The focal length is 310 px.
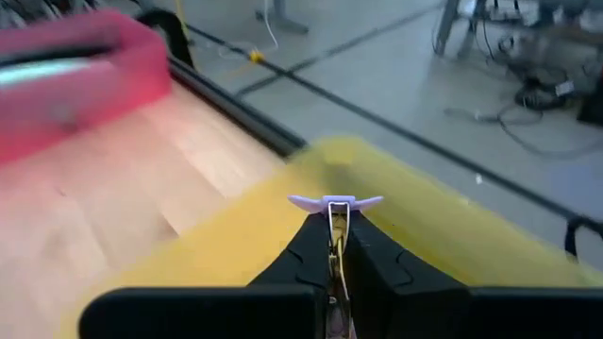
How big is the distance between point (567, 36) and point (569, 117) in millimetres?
574

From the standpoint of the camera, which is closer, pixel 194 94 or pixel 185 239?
pixel 185 239

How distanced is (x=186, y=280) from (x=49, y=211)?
0.17 meters

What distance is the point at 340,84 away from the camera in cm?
213.4

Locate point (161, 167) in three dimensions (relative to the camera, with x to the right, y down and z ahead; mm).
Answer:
(-134, -2, 293)

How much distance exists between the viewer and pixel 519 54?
2202 mm

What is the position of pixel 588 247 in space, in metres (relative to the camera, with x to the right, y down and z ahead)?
(1.146, 0.313, 1.196)

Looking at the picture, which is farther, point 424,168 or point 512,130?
point 512,130

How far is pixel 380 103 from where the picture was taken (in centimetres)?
194.6

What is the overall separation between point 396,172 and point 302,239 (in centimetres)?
12.7

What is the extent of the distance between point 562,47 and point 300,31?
6.472 feet

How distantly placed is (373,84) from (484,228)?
2098 mm

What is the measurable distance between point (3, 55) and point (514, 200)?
66.09 inches

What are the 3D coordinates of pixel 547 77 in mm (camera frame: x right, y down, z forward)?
(1602, -595, 1951)

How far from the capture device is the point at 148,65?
0.35 metres

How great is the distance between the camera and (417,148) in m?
1.64

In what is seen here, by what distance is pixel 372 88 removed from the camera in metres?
2.08

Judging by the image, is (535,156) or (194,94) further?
(535,156)

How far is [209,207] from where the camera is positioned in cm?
25.7

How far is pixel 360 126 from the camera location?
178.6cm

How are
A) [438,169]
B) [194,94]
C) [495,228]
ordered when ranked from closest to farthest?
[495,228], [194,94], [438,169]

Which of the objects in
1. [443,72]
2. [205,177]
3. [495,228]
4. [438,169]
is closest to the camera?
[495,228]

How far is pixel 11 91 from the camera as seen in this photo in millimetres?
278
